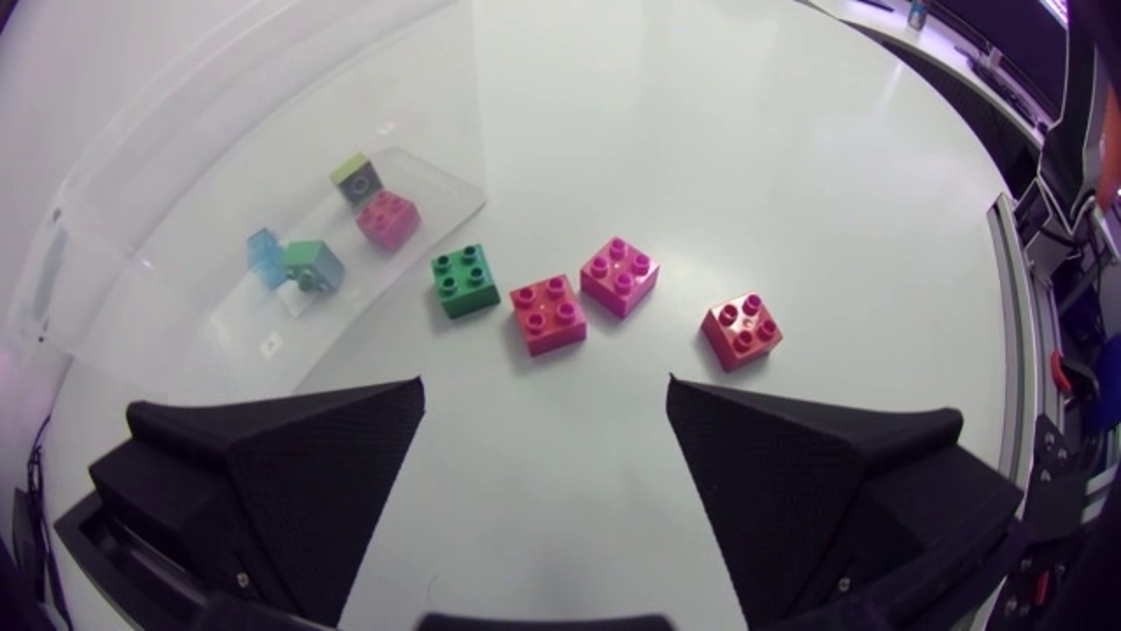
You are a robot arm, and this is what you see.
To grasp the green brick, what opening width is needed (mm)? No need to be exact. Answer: 32 millimeters
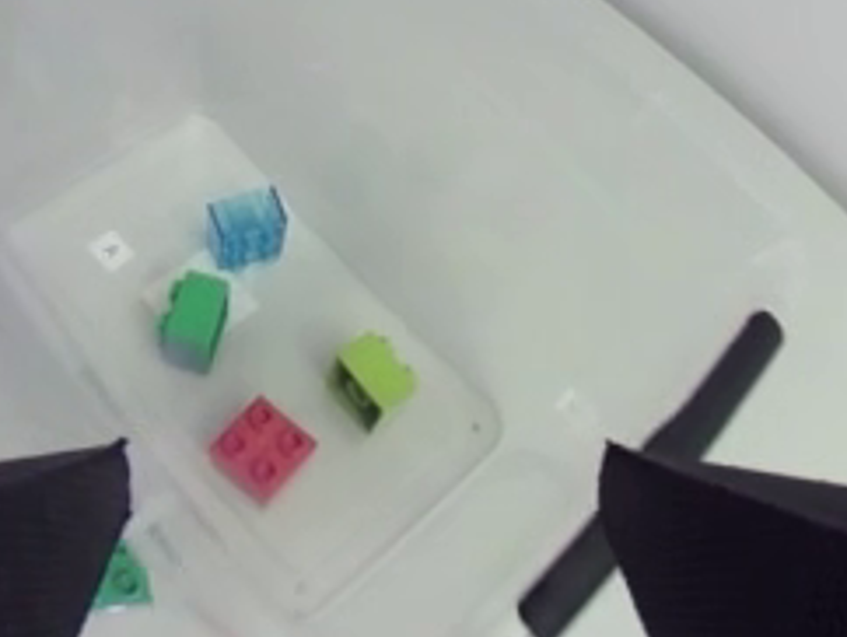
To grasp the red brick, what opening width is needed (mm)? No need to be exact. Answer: 33 millimeters
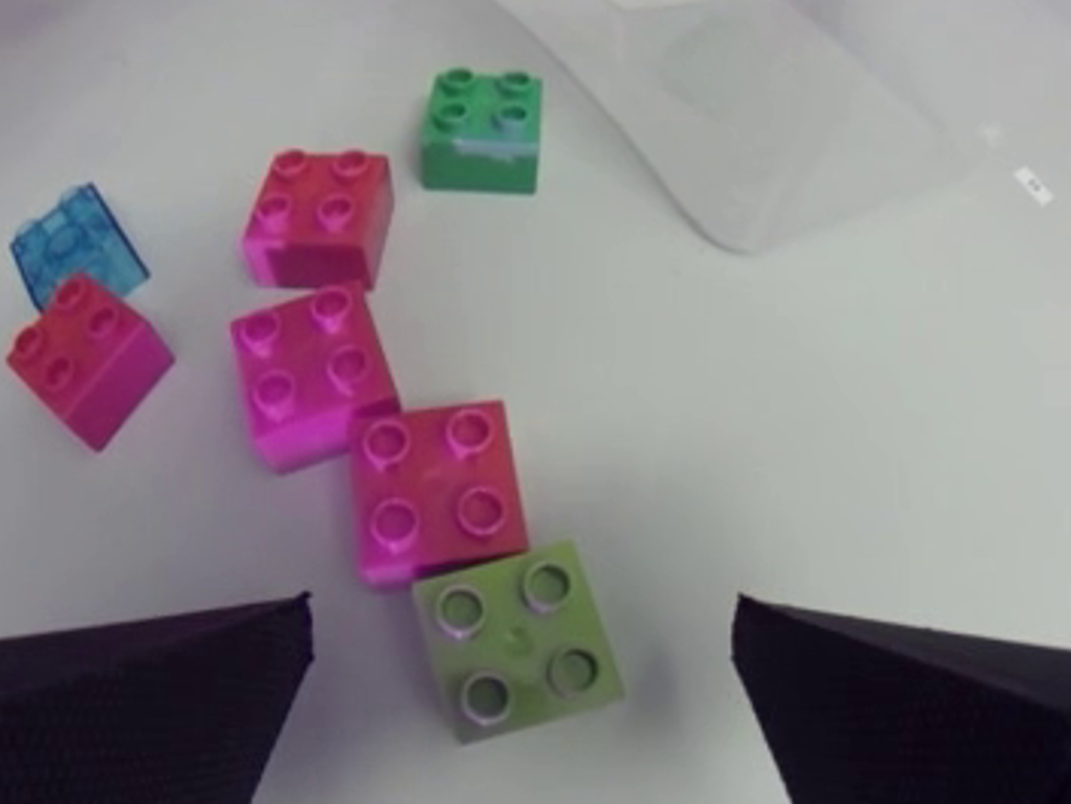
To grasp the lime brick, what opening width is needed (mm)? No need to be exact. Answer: 31 millimeters
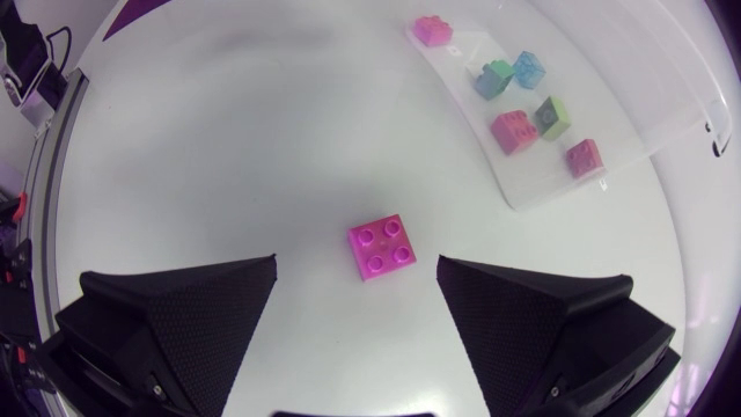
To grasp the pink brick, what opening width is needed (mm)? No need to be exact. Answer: 33 millimeters
